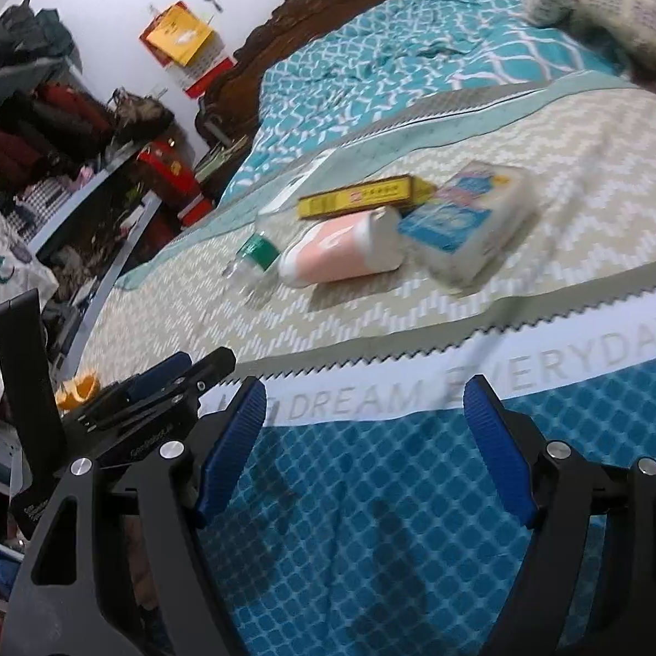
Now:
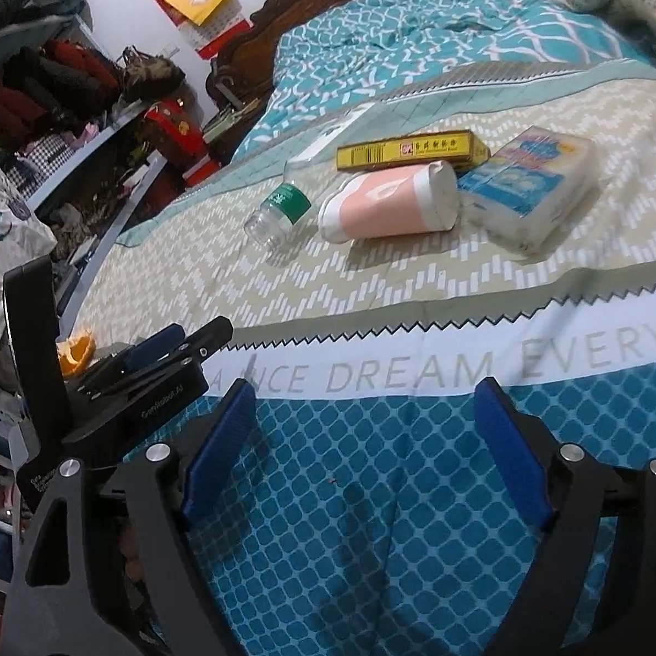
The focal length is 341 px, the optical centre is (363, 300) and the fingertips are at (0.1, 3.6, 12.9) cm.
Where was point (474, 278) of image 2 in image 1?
[412, 314]
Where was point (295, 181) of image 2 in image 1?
[266, 231]
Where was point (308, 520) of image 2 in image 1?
[273, 526]
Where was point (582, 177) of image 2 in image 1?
[515, 207]
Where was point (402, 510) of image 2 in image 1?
[344, 516]
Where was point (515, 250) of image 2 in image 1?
[450, 285]
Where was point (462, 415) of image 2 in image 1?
[393, 436]
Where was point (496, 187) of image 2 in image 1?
[428, 229]
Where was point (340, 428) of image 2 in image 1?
[298, 449]
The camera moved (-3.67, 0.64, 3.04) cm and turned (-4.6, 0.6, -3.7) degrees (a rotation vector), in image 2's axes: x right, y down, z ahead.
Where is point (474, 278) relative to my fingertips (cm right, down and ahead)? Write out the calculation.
Match in image 1: (412, 314)
Lens distortion: small
Without the rotation = (412, 314) rotated by (4.6, -0.6, 3.7) degrees = (408, 290)
Disparity in x = 408 − 474 = -66 px
Pixels from centre = 408 − 363 = 45 px
Depth = (focal length × move right − pixels from centre × move ahead) ÷ disparity = (341 × (-3.67) − 45 × 3.04) ÷ (-66) = (-1251.47 − 136.8) ÷ (-66) = -1388.27 ÷ (-66) = 21.0 cm
Right of the camera ≈ 7.2 cm
Down from the camera ≈ -1.4 cm
From the fingertips = (right, down, depth) − fingertips = (7.2, -1.4, 21.0) − (0.1, 3.6, 12.9) = (7.1, -5.0, 8.1) cm
Is that point where the fingertips would close? no
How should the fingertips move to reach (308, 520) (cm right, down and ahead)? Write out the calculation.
Match in image 1: (273, 526)
Lens distortion: too large to triangulate
Estimated depth ≈ 15.1 cm
Right of the camera ≈ -2.9 cm
Down from the camera ≈ 11.6 cm
From the fingertips = (right, down, depth) − fingertips = (-2.9, 11.6, 15.1) − (0.1, 3.6, 12.9) = (-3.0, 8.0, 2.2) cm
Is that point where the fingertips would close? no
